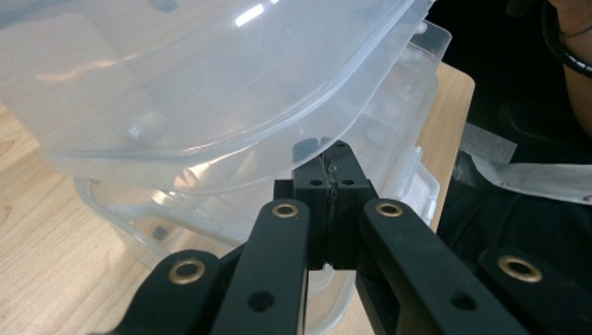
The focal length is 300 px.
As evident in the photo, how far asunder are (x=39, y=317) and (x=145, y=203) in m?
0.111

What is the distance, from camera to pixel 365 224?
0.075 meters

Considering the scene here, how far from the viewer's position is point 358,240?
84mm

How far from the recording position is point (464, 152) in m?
0.508

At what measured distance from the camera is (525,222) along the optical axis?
12.85 inches

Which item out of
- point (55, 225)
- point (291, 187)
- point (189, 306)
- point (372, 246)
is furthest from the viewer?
point (55, 225)

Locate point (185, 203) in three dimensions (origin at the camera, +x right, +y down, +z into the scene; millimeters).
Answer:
(-107, 34, 292)

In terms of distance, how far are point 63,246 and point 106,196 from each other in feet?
0.175

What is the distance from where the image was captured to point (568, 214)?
1.016 feet

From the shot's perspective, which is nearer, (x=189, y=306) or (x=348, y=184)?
(x=189, y=306)

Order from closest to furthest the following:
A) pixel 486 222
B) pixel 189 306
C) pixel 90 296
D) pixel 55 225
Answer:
pixel 189 306, pixel 90 296, pixel 55 225, pixel 486 222

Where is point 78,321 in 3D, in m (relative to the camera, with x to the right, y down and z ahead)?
(-0.162, 0.115, 0.225)

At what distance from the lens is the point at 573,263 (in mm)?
272

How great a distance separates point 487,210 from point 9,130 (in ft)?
1.763

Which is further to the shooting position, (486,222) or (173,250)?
(486,222)

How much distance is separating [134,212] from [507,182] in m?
0.468

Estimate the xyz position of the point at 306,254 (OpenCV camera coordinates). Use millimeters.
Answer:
(2, 18, 63)

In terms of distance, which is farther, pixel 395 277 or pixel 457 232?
pixel 457 232

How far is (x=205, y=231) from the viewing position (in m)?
0.282

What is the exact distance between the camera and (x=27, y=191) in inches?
10.73

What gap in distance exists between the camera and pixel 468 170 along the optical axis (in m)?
0.483
